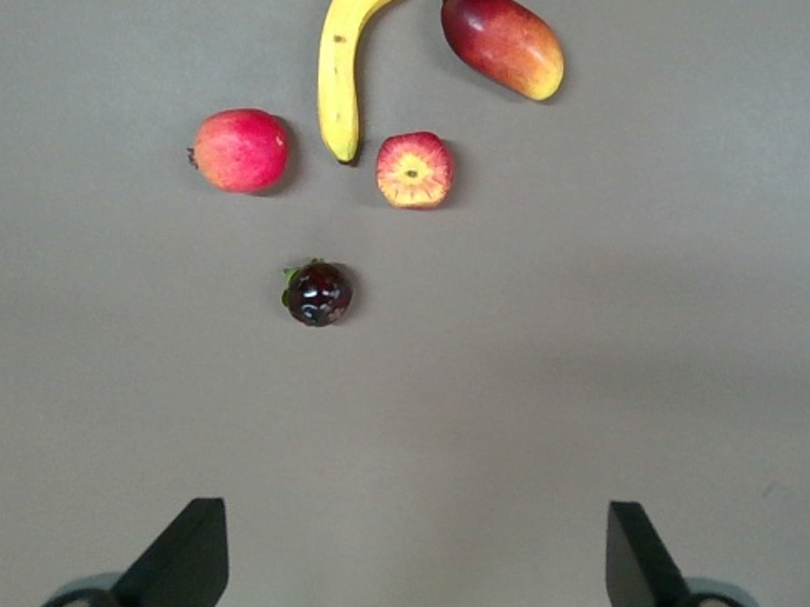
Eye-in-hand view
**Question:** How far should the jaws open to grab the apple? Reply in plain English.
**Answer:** About 6.6 centimetres.

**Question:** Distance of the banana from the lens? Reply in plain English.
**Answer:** That's 55.9 centimetres.

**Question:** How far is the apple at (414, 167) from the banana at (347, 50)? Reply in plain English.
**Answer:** Looks like 11.9 centimetres.

